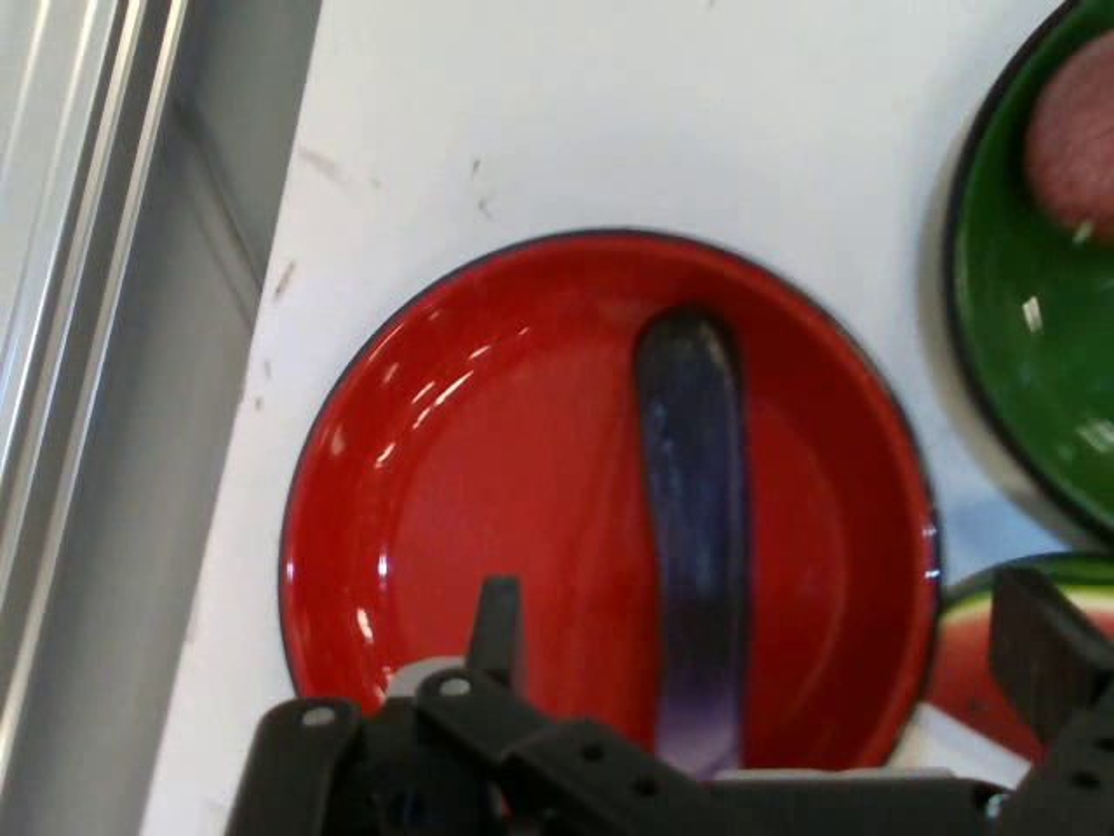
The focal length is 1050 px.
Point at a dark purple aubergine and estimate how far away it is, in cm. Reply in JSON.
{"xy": [686, 356], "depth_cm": 37.1}
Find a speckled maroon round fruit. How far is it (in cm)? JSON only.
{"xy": [1069, 143], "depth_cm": 33.0}
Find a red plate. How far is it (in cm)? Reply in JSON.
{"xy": [470, 453], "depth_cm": 43.1}
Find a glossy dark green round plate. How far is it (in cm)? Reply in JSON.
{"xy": [1031, 288], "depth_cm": 37.0}
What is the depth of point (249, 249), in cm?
80.6
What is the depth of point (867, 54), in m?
0.407
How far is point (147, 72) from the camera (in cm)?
60.4
